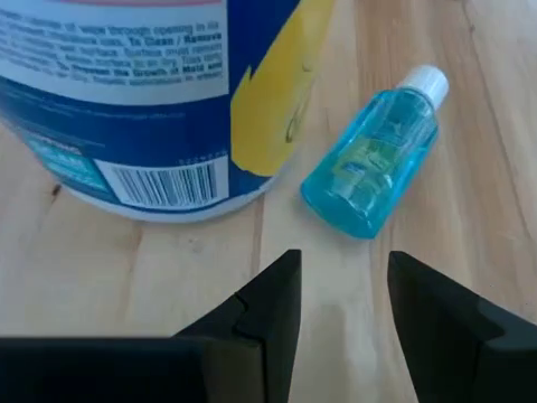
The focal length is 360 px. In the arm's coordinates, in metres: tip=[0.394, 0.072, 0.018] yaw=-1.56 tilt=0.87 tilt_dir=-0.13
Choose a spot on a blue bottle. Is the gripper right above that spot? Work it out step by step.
Blue bottle: pixel (373, 168)
Spot straight below the gripper: (324, 291)
Error right in the image ≈ 0.015 m
Error up in the image ≈ 0.043 m
Image right, in the arm's axes = (cos(yaw), sin(yaw)) = (cos(-1.56), sin(-1.56)) = (0.011, -1.000)
Image up, in the arm's axes = (-sin(yaw), cos(yaw)) = (1.000, 0.011)
Move = error right × image right + error up × image up = 0.015 × (0.011, -1.000) + 0.043 × (1.000, 0.011) = (0.043, -0.015) m
Goal = tip + move = (0.394, 0.072) + (0.043, -0.015) = (0.437, 0.057) m
Distance to move = √(0.043² + (-0.015)²) = 0.046 m
Lined up (within 0.02 m)? 0.046 ≥ 0.02, so no
